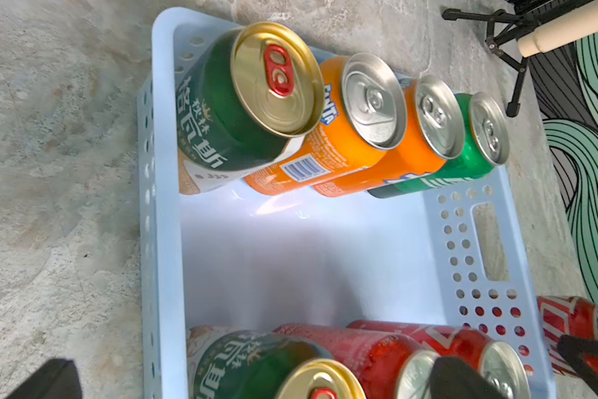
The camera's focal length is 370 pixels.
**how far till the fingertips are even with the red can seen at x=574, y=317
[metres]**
0.170 metres forward.

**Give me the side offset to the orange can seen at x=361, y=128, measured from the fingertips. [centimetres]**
It's 5.9 centimetres to the right.

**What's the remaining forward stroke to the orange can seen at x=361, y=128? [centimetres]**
That'd be 12.6 centimetres.

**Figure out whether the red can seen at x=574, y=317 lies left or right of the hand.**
For the red can seen at x=574, y=317, it's right.

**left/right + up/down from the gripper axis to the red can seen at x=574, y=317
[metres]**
Go 0.282 metres to the right and 0.168 metres down.

